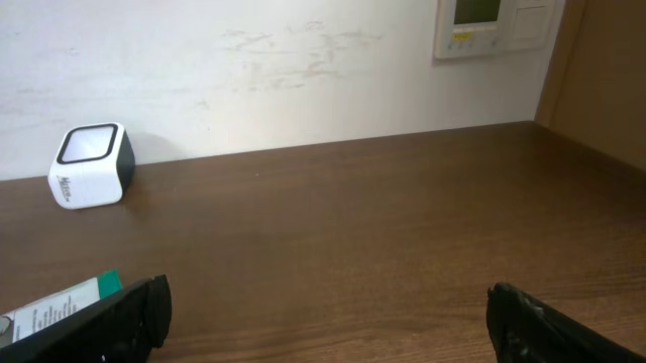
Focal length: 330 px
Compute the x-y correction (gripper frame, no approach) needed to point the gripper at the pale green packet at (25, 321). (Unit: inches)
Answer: left: 10 inches / down: 6 inches
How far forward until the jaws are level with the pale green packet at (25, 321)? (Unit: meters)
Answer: about 0.13 meters
